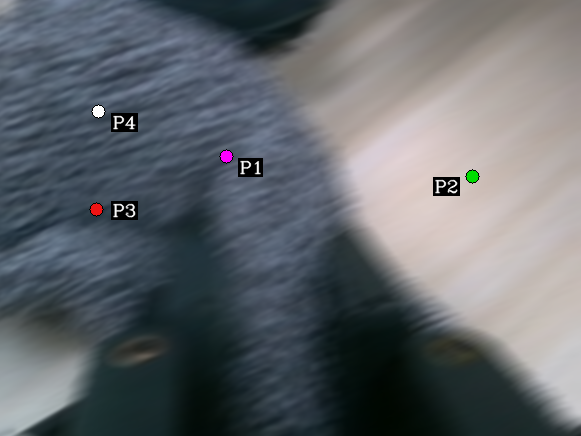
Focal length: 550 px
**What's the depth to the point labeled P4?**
8.0 cm

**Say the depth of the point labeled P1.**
8.5 cm

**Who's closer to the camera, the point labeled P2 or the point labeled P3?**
the point labeled P3

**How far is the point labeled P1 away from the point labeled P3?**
2.2 cm

